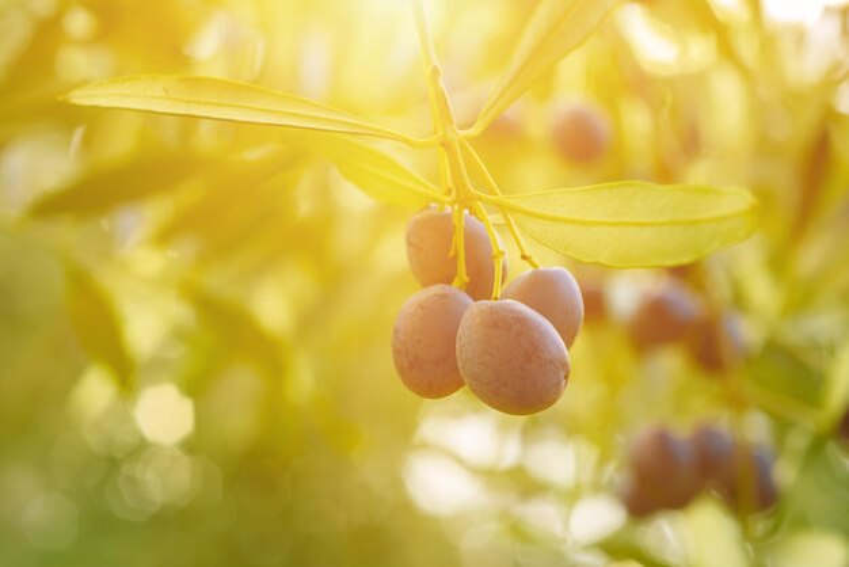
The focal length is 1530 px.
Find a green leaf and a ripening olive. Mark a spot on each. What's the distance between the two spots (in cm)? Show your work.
Green leaf: pixel (223, 103), depth: about 25.4 cm
Ripening olive: pixel (511, 357), depth: about 24.7 cm
Gap in the image plane: about 6.3 cm
Depth gap = 25.4 - 24.7 = 0.7 cm
Straight-line distance = sqrt(gap in the image plane^2 + depth gap^2) = sqrt(6.3^2 + 0.7^2) = 6.3 cm
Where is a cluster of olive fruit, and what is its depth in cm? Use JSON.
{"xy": [482, 324], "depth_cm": 25.0}
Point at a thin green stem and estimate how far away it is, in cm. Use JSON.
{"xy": [498, 193], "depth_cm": 26.3}
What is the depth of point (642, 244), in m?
0.260
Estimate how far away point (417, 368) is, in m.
0.259
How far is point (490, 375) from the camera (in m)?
0.249
